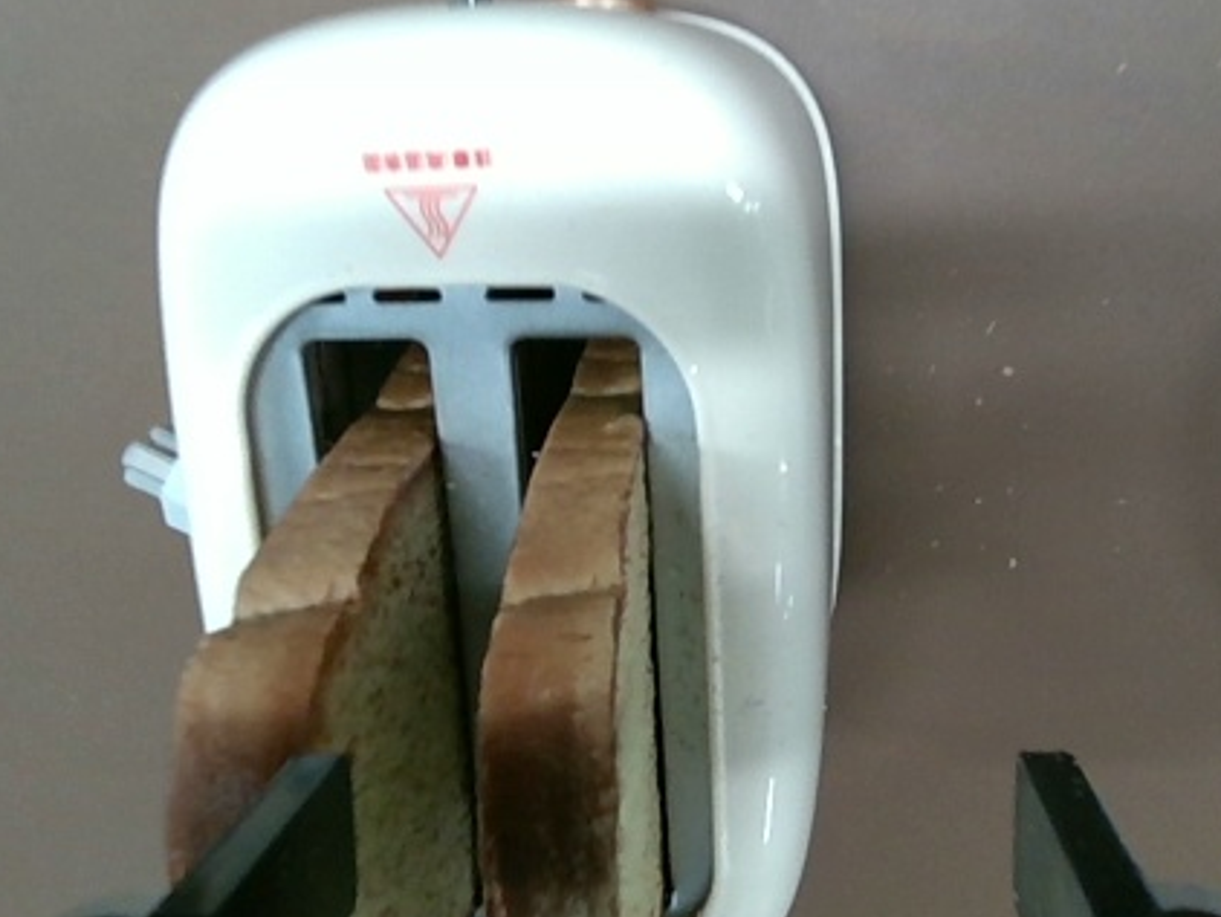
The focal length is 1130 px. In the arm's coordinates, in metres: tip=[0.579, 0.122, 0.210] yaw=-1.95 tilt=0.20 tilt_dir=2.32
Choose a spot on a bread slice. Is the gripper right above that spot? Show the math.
Bread slice: pixel (571, 869)
Going straight down, the gripper lands at: (731, 594)
Gap right in the picture ~ -0.014 m
Gap up in the picture ~ -0.005 m
Picture right, in the arm's axes = (cos(yaw), sin(yaw)) = (cos(-1.95), sin(-1.95)) = (-0.370, -0.929)
Picture up, in the arm's axes = (-sin(yaw), cos(yaw)) = (0.929, -0.370)
Move = gap right * picture right + gap up * picture up = -0.014 * (-0.370, -0.929) + (-0.005) * (0.929, -0.370) = (0.001, 0.015) m
Target = tip + move = (0.579, 0.122) + (0.001, 0.015) = (0.580, 0.137) m
Length of the move = sqrt(0.001**2 + 0.015**2) = 0.015 m
Lined up (within 0.02 m)? 0.015 < 0.02, so yes
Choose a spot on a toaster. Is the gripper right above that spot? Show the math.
Toaster: pixel (496, 183)
Going straight down, the gripper lands at: (731, 594)
Gap right in the picture ~ -0.040 m
Gap up in the picture ~ 0.081 m
Picture right, in the arm's axes = (cos(yaw), sin(yaw)) = (cos(-1.95), sin(-1.95)) = (-0.370, -0.929)
Picture up, in the arm's axes = (-sin(yaw), cos(yaw)) = (0.929, -0.370)
Move = gap right * picture right + gap up * picture up = -0.040 * (-0.370, -0.929) + 0.081 * (0.929, -0.370) = (0.090, 0.007) m
Target = tip + move = (0.579, 0.122) + (0.090, 0.007) = (0.669, 0.129) m
Length of the move = sqrt(0.090**2 + 0.007**2) = 0.090 m
Lined up (within 0.02 m)? 0.090 >= 0.02, so no
